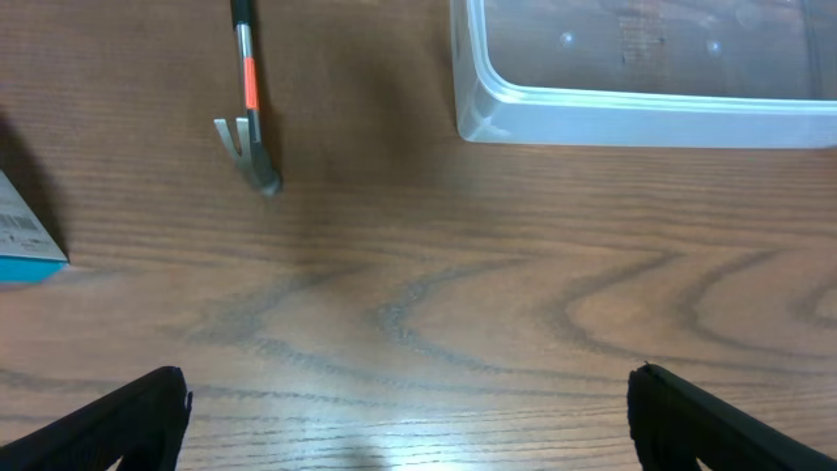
Q1. From the fingertips, how would one move along the gripper's axes to arrive at the container at pixel 597,72?
(A) right: 0.128 metres, down: 0.044 metres and forward: 0.259 metres
(B) left: 0.128 metres, up: 0.044 metres and forward: 0.259 metres
(C) right: 0.128 metres, up: 0.044 metres and forward: 0.259 metres
(D) left: 0.128 metres, down: 0.044 metres and forward: 0.259 metres
A1. (C) right: 0.128 metres, up: 0.044 metres and forward: 0.259 metres

Q2. 0.28 metres forward along the gripper axis — would that still leave it short of the box at pixel 33,259?
(A) No
(B) Yes
A2. (A) No

Q3. How far should you strafe to line up with the box at pixel 33,259?
(A) right: 0.203 metres
(B) left: 0.203 metres
A3. (B) left: 0.203 metres

